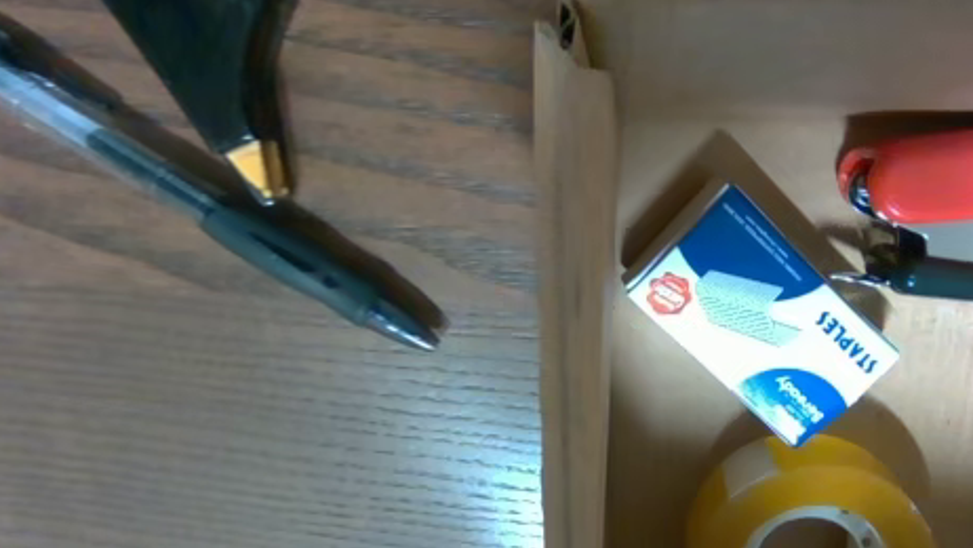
Suppose the box at pixel column 723, row 283 and a cup placed at the exact middle of the image trade positions. Which way does the cup travel, left or right?
Options: right | left
right
Would pulling the box at pixel column 723, row 283 to the right bring it closer to the centre of the photo?
Options: yes | no
no
